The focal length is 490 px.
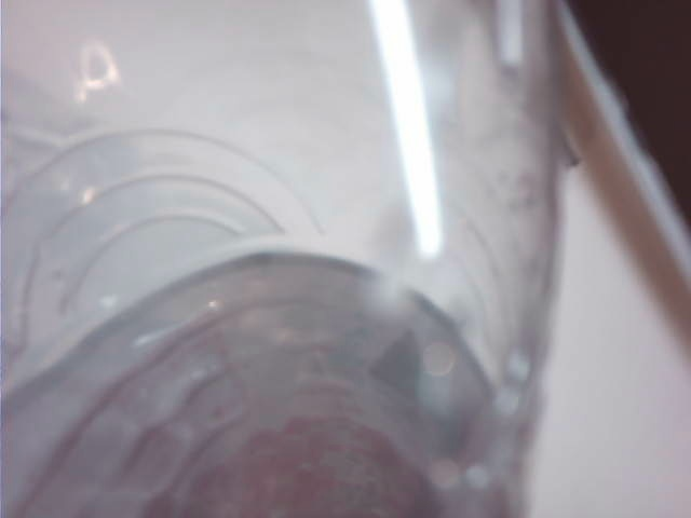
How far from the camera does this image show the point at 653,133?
53.0 centimetres

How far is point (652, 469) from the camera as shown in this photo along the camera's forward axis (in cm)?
45.2

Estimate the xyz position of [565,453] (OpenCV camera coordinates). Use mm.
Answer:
(155, 143, 358)

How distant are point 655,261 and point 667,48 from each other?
0.241m

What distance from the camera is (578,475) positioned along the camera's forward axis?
0.364 m

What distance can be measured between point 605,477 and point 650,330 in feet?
0.671

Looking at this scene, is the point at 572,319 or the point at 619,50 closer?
the point at 572,319

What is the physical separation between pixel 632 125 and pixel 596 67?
76 mm

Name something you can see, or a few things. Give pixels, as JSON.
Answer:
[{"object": "blurred bottle", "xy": [271, 325]}]

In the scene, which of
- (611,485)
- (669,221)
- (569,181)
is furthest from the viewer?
(669,221)

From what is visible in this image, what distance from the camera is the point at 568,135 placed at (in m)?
0.477

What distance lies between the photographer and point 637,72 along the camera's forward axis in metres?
0.494

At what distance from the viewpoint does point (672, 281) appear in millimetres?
605

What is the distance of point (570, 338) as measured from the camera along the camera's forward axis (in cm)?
40.5

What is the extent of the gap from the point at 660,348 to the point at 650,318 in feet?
0.111

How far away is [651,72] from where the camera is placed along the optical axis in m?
0.486

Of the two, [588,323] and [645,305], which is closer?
[588,323]

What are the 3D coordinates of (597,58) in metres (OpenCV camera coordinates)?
(0.252, -0.204, 0.507)
